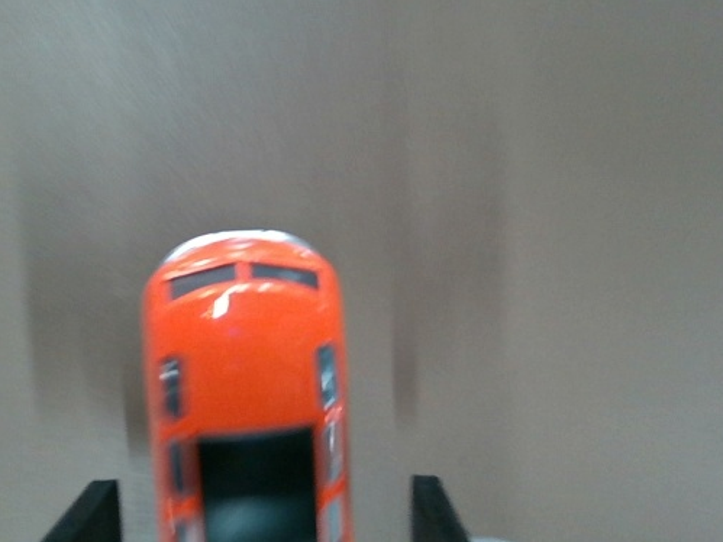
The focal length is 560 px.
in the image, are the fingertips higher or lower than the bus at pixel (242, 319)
The fingertips are lower in the image.
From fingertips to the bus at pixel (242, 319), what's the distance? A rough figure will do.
Around 6 cm to the bus at pixel (242, 319).
